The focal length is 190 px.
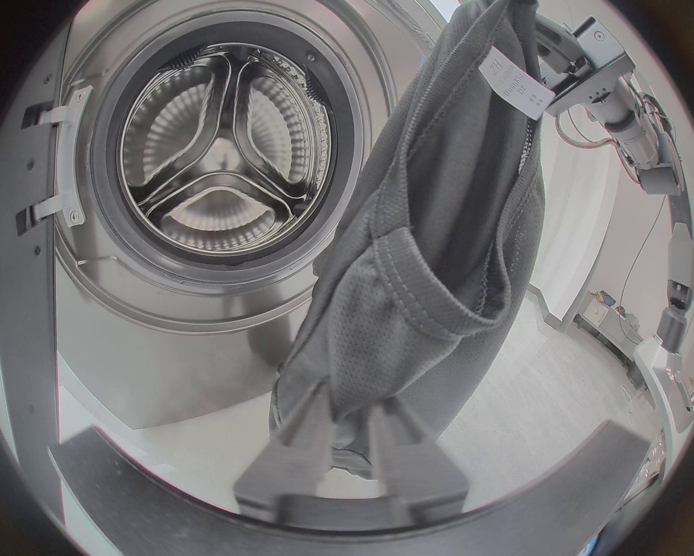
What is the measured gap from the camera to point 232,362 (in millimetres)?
265

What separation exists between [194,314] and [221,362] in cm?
10.2

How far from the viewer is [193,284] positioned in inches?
7.14

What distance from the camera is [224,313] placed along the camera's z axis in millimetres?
228

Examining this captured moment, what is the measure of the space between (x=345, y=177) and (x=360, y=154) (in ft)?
0.131

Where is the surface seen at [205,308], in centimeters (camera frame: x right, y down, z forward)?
(-18.3, 4.0, 20.7)

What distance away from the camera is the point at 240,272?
22.0 cm

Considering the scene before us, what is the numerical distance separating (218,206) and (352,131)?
36.2 cm

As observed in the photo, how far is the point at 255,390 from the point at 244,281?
0.869 feet

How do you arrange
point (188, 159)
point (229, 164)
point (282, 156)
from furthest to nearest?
1. point (282, 156)
2. point (229, 164)
3. point (188, 159)

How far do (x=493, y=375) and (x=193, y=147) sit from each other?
112.7cm

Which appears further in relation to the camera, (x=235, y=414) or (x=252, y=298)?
(x=235, y=414)

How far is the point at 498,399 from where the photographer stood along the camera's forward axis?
45.3 centimetres

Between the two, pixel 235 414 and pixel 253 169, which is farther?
pixel 253 169

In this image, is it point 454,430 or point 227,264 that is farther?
point 454,430

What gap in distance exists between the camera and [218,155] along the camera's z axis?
31.9cm

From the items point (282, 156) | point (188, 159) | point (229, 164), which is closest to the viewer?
point (188, 159)

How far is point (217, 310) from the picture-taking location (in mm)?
220

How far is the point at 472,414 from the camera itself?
0.405m

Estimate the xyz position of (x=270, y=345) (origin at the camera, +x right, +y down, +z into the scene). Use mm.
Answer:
(-133, 119, 304)

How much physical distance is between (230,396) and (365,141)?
1.664 feet

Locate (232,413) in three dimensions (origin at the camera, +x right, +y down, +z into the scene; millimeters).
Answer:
(-240, 287, 303)

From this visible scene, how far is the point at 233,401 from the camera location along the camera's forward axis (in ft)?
1.008
